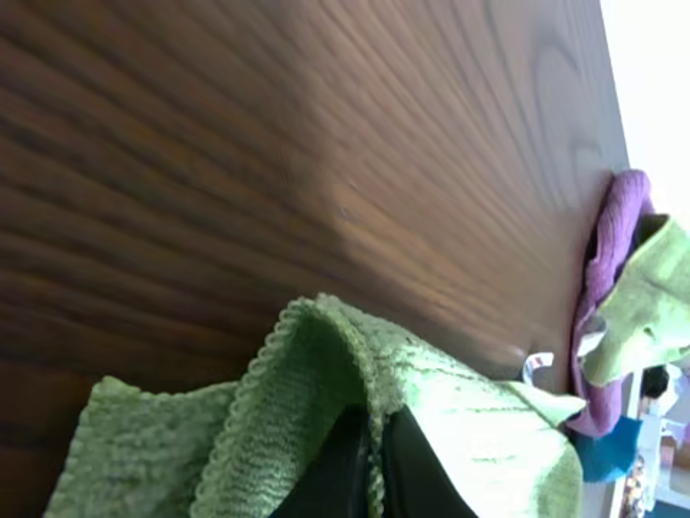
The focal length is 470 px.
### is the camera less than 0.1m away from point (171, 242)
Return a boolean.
True

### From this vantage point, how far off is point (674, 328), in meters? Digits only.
0.393

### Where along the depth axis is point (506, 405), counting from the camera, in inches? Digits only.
7.7

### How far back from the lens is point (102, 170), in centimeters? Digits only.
7.3

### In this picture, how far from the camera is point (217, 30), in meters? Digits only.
0.084

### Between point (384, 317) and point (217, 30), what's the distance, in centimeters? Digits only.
8.9

